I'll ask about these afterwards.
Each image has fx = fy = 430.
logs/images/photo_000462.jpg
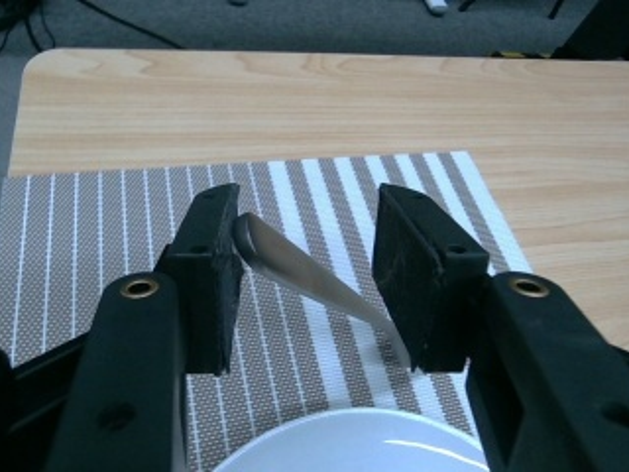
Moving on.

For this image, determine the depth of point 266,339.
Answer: 21.4 centimetres.
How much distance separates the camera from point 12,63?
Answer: 108.6 centimetres.
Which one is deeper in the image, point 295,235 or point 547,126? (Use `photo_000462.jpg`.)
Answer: Point 547,126.
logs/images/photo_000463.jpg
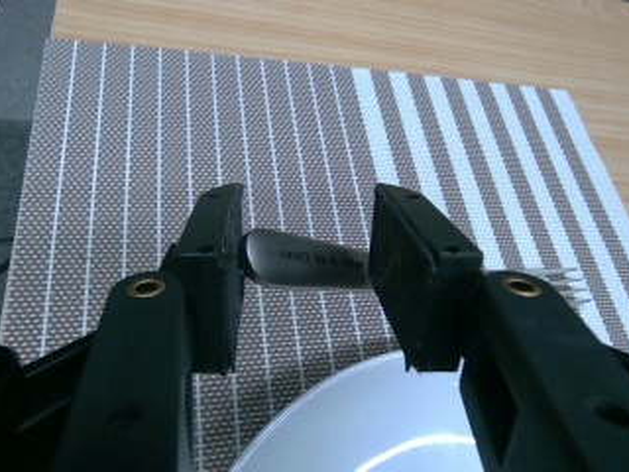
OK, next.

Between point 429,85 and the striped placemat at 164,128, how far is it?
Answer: 15.2 centimetres.
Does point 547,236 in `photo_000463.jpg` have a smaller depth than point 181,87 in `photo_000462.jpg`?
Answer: Yes.
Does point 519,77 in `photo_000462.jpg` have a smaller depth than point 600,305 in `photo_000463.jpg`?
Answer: No.
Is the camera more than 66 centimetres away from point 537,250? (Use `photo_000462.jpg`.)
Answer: No.
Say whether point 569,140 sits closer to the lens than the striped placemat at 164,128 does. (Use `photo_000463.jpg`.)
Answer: No.
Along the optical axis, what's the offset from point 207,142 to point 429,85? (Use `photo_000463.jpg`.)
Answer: 6.0 centimetres.
